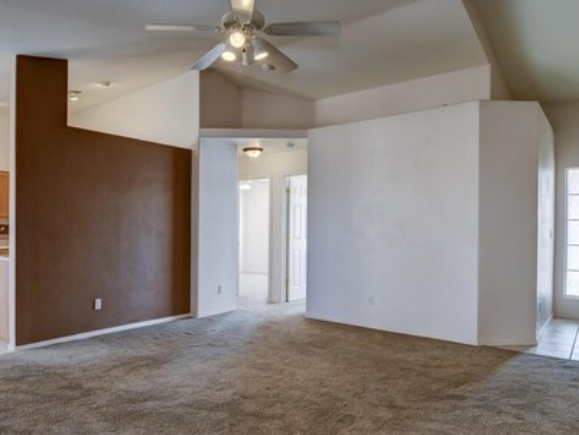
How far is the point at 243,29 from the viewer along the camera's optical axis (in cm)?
325

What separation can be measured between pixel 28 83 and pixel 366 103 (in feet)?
14.1

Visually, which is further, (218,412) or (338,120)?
(338,120)

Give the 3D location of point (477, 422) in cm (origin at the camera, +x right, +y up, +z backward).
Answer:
(123, -136, -321)

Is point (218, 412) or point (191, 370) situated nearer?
point (218, 412)

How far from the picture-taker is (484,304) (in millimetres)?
5234

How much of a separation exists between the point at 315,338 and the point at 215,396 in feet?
6.70

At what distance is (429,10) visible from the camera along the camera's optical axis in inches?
177

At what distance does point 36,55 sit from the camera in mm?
4664

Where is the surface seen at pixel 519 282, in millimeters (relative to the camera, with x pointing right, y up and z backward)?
(2462, -705, -5287)

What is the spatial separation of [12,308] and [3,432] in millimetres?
2079

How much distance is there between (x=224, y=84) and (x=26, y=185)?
3.08m

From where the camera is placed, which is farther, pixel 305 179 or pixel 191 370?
pixel 305 179

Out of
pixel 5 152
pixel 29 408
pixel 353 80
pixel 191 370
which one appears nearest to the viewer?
pixel 29 408

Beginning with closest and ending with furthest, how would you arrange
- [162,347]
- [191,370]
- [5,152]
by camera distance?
[191,370], [162,347], [5,152]

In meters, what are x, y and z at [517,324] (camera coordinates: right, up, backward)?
(2.45, -1.16, -5.29)

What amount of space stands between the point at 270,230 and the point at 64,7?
465 cm

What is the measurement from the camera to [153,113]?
672 cm

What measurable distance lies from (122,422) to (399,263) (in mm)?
3758

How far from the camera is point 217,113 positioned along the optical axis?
638 centimetres

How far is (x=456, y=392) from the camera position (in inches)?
148

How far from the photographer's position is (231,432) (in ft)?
9.38

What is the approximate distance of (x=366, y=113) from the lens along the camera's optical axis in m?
6.58
